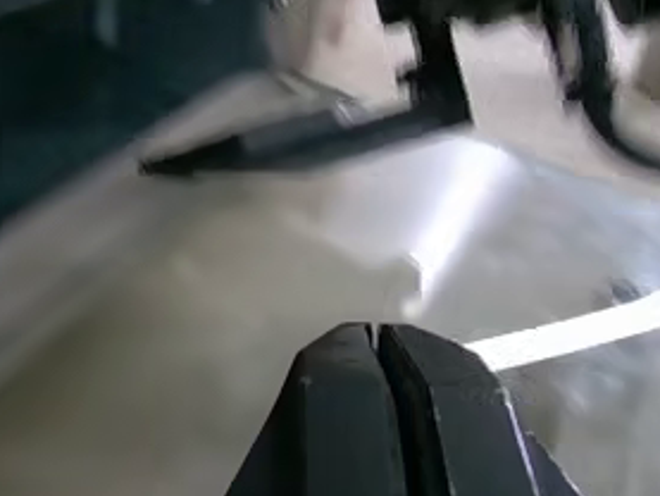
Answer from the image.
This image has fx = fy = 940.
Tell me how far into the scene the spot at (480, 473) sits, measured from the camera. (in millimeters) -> That's 67 mm.
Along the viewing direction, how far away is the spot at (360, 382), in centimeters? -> 7.8 cm from the camera.
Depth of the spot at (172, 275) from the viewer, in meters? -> Estimated at 0.291 m.
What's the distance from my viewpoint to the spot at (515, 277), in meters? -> Close to 0.335 m.
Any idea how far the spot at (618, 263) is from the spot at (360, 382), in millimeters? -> That's roughly 299 mm.
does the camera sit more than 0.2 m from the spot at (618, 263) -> Yes.
